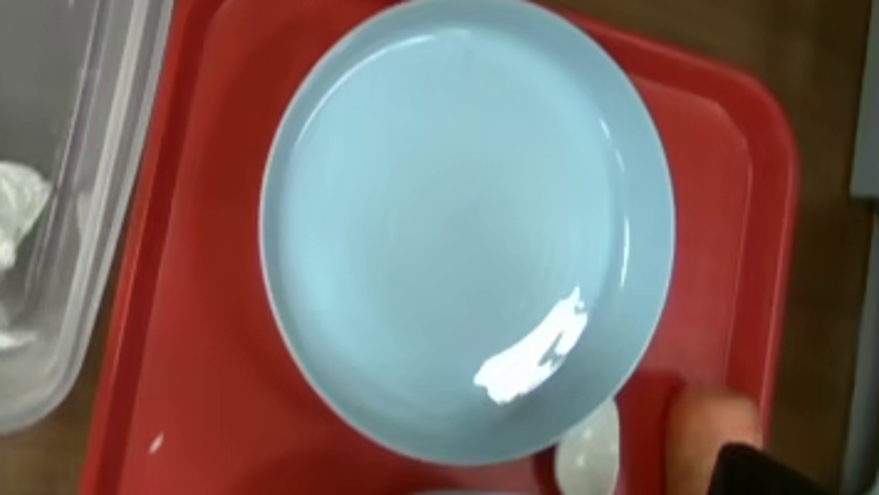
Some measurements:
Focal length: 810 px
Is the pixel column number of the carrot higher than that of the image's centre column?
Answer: Yes.
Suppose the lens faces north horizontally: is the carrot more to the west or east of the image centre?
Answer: East.
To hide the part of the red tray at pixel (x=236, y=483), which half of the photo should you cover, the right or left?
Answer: Left.
